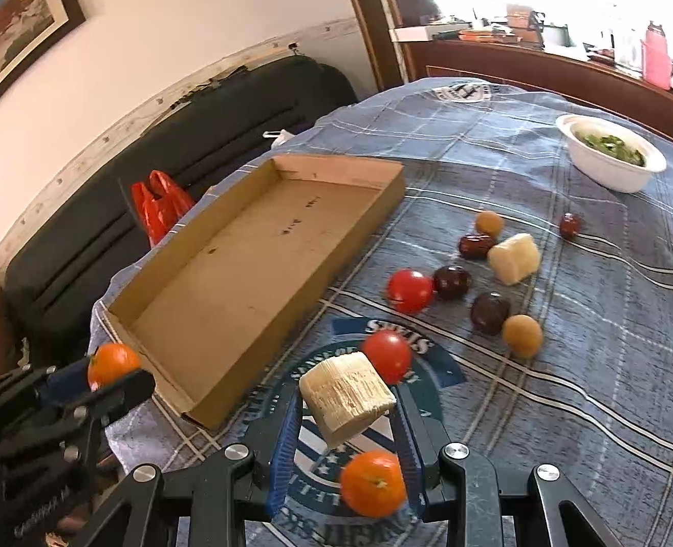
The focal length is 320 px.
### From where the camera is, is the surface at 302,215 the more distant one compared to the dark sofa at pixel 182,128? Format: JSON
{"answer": false}

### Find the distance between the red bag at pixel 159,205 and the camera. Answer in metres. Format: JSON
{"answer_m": 0.976}

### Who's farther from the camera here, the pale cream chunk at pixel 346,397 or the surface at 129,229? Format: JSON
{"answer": "surface at 129,229"}

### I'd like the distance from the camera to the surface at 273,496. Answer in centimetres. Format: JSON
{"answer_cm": 5.9}

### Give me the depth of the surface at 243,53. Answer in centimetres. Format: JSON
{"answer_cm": 117.3}

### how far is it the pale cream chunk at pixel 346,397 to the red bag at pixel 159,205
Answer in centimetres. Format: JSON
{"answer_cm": 111.8}

